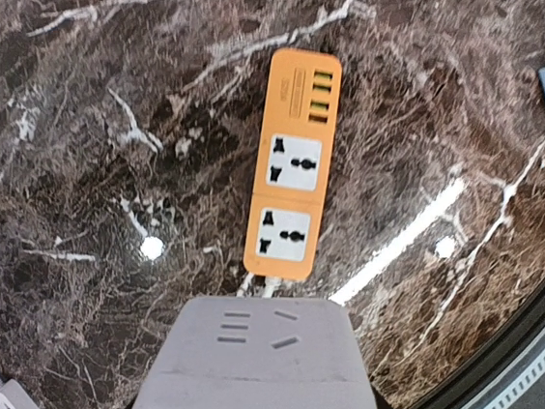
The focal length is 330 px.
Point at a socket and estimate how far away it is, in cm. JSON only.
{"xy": [12, 404], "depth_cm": 27.9}
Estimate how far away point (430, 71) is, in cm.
22.7
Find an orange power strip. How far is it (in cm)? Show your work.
Pixel: (298, 134)
Edges: (258, 159), (329, 169)
Size in the image = √((329 − 258)² + (169 − 159)²) = 72 px
True size ≈ 4.8 cm
Distance from the camera = focal length × true size / size in the image = 330 × 4.8 / 72 = 22.0 cm
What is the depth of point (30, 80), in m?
0.243
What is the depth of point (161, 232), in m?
0.261
